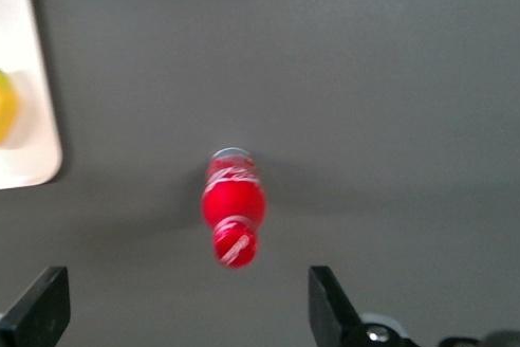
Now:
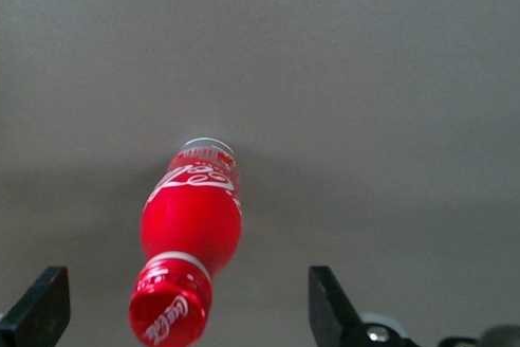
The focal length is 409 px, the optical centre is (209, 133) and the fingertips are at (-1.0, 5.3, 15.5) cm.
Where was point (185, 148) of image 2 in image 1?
[218, 156]
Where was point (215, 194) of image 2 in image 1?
[249, 186]
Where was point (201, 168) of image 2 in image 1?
[238, 169]
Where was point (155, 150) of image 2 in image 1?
[196, 157]
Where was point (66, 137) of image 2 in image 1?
[131, 147]
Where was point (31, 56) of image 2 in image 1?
[107, 90]
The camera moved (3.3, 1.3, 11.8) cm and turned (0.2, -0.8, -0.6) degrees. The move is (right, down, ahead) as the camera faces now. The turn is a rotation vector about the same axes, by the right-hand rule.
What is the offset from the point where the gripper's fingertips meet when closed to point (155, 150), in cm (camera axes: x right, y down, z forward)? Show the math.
In image 1: (196, 157)
Lens distortion: small
With the camera's turn undone = (196, 157) rotated by (-0.2, 0.8, 0.6) degrees = (201, 158)
Parallax in x = 201 − 155 = 46 px
Pixels from centre = 201 − 209 = -8 px
Depth = (focal length × move right − pixels from centre × move ahead) / parallax = (409 × 3.3 − (-8) × 11.8) / 46 = (1349.7 − (-94.4)) / 46 = 1444.1 / 46 = 31.4 cm
Right of the camera = (x − centre x) × depth / focal length = (155 − 209) × 31.4 / 409 = -4.1 cm
Down from the camera = (y − centre y) × depth / focal length = (150 − 133) × 31.4 / 409 = 1.3 cm
Offset = (right, down, depth) − fingertips = (-4.1, 1.3, 31.4) − (-1.0, 5.3, 15.5) = (-3.1, -4.0, 15.9) cm
Would the fingertips close on that exact spot? no
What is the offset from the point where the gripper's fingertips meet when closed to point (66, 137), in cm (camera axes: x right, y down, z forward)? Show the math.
In image 1: (131, 147)
Lens distortion: small
With the camera's turn undone = (131, 147) rotated by (-0.2, 0.8, 0.6) degrees = (137, 148)
Parallax in x = 137 − 66 = 71 px
Pixels from centre = 137 − 209 = -72 px
Depth = (focal length × move right − pixels from centre × move ahead) / parallax = (409 × 3.3 − (-72) × 11.8) / 71 = (1349.7 − (-849.6)) / 71 = 2199.3 / 71 = 31.0 cm
Right of the camera ≈ -11.0 cm
Down from the camera ≈ 0.2 cm
Offset = (right, down, depth) − fingertips = (-11.0, 0.2, 31.0) − (-1.0, 5.3, 15.5) = (-10.0, -5.1, 15.5) cm
Would the fingertips close on that exact spot? no
